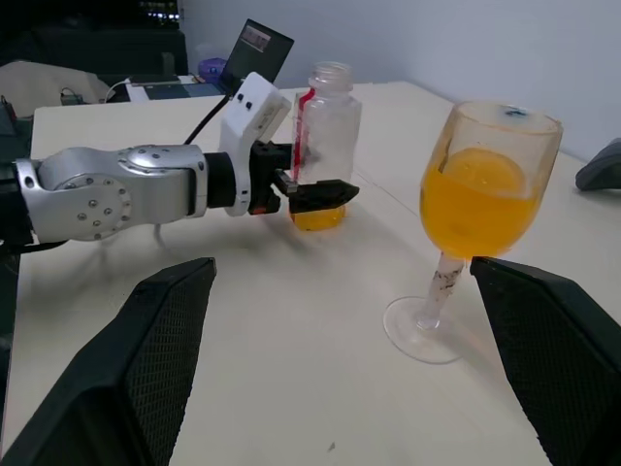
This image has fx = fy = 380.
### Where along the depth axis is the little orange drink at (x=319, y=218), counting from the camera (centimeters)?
39.8 centimeters.

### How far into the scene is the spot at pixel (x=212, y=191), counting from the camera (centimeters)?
32.8 centimeters.

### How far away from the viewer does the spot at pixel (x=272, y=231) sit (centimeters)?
39.4 centimeters.

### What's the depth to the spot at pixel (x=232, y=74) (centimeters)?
110.7 centimeters.

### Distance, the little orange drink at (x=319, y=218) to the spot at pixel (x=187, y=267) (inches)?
12.3 inches.

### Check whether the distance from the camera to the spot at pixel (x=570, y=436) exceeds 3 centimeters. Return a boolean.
True

